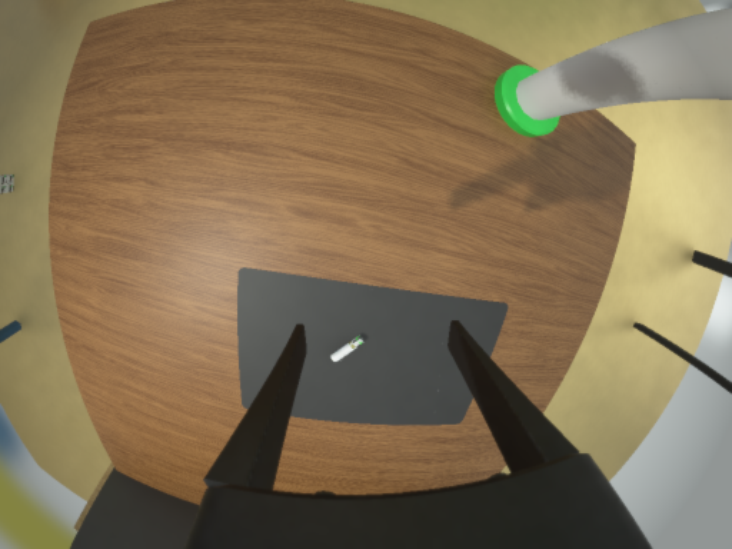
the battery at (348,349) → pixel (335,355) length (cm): 2
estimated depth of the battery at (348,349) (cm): 33
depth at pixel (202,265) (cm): 30
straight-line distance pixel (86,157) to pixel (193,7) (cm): 24
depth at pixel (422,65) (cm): 25
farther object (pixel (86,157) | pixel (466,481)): pixel (466,481)
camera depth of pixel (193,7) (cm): 20
